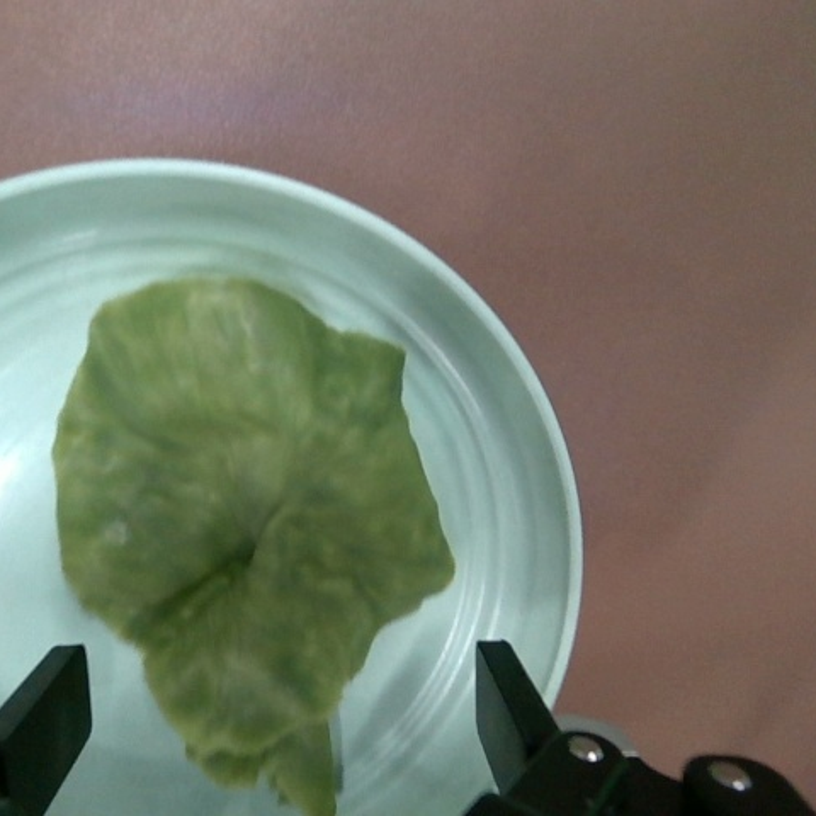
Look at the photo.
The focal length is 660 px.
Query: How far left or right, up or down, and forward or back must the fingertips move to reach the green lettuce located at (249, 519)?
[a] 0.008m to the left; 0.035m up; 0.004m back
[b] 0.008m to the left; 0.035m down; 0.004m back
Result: [a] 0.008m to the left; 0.035m up; 0.004m back
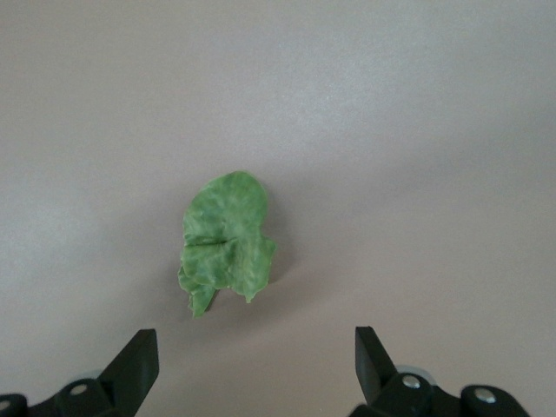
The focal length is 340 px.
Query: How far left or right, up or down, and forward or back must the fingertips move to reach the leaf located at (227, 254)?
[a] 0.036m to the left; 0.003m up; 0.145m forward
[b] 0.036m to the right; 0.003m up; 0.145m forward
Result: [a] 0.036m to the left; 0.003m up; 0.145m forward
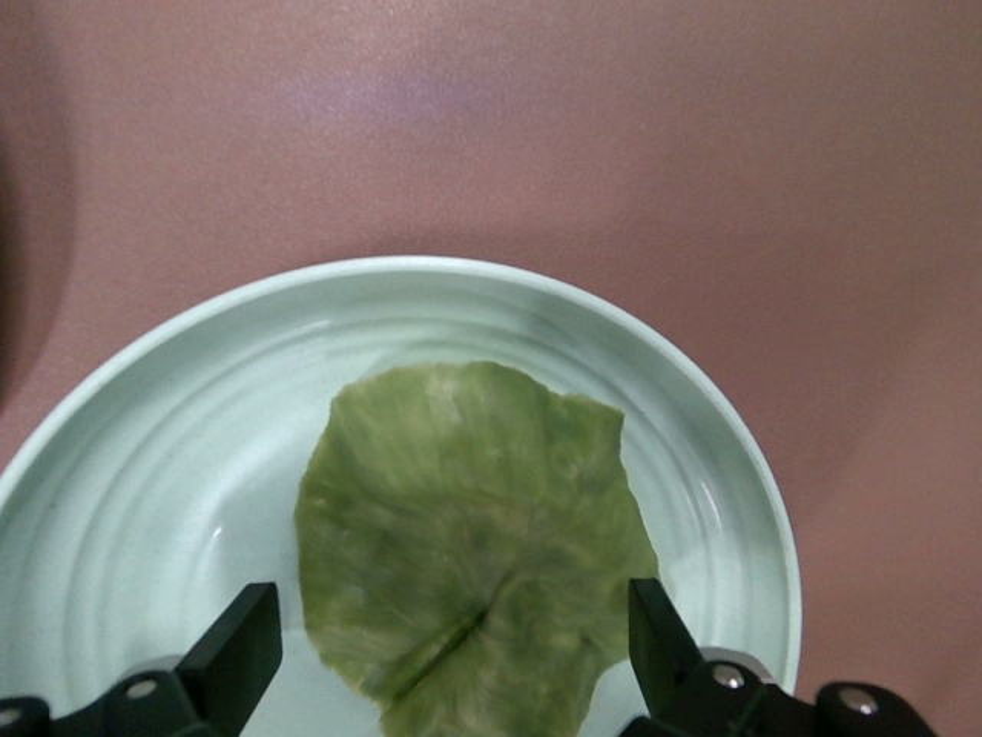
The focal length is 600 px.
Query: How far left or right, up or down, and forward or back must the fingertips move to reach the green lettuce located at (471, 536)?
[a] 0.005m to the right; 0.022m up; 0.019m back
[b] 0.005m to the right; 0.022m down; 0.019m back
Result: [a] 0.005m to the right; 0.022m up; 0.019m back
